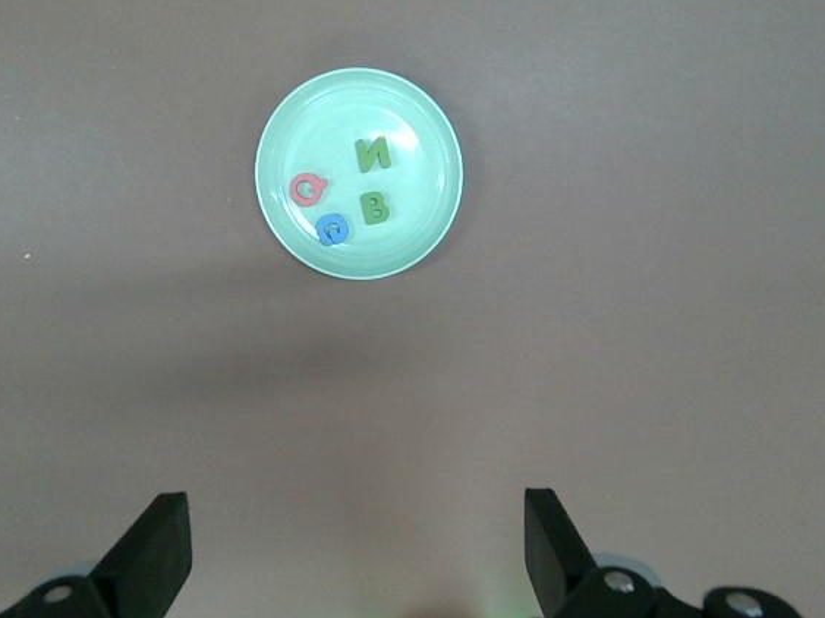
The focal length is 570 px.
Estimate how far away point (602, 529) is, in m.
0.639
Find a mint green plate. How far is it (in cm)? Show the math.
Location: (359, 163)
Endpoints: (285, 100), (433, 248)
Span in the image = √((433 - 285)² + (248 - 100)²) = 209 px
Real span ≈ 19.7 cm
Depth = focal length · real span / span in the image = 570 · 19.7 / 209 = 53.7 cm
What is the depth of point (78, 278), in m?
0.595
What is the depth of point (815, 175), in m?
0.545
